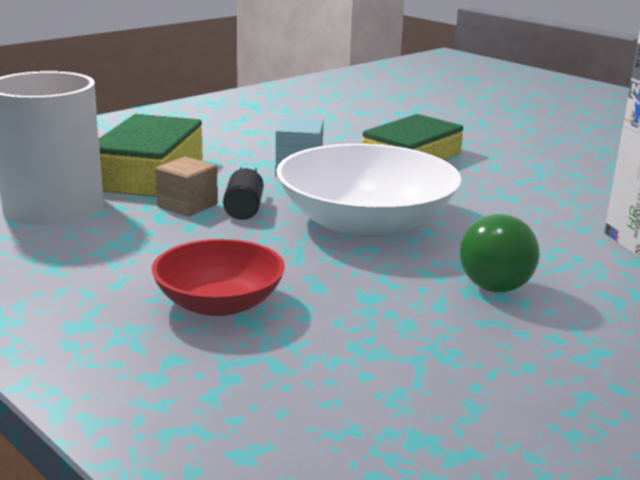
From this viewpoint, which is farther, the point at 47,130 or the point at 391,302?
the point at 47,130

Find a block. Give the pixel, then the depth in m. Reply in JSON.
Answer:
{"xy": [186, 186], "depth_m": 0.691}

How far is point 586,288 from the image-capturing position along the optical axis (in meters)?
0.607

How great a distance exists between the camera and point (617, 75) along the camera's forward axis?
326.4 centimetres

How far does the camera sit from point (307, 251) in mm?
649

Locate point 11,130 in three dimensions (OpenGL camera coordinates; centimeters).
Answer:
(-22.8, 8.1, -65.0)

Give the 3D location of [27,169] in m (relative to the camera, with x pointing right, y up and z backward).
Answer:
(-0.220, 0.053, -0.660)

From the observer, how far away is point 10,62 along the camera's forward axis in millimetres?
4659

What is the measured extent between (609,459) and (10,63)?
15.355 feet

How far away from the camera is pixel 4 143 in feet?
2.160

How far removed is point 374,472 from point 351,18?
4.912 feet

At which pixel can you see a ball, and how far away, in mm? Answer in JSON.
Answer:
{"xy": [499, 253], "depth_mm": 567}

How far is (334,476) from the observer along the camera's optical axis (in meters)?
0.418

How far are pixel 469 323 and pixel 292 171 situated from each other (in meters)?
0.224

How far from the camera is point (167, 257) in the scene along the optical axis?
1.898 feet

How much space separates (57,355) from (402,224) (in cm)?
26.4

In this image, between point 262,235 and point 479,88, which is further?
point 479,88

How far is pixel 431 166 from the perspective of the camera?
2.384 feet

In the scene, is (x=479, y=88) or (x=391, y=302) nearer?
(x=391, y=302)
